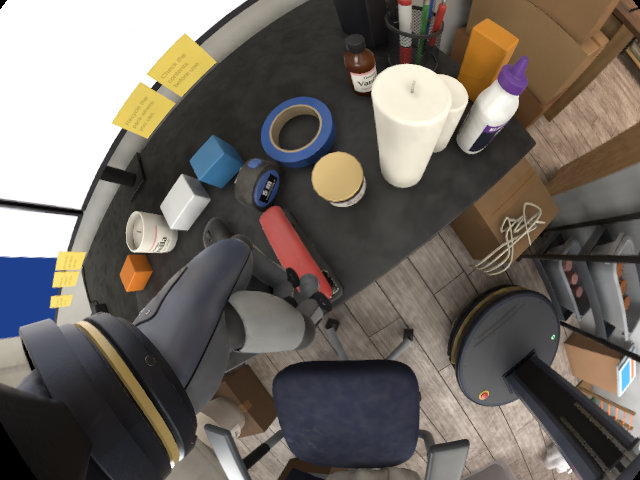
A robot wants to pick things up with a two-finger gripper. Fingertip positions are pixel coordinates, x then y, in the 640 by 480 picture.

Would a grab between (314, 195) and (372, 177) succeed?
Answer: No

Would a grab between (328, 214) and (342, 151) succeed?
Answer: Yes

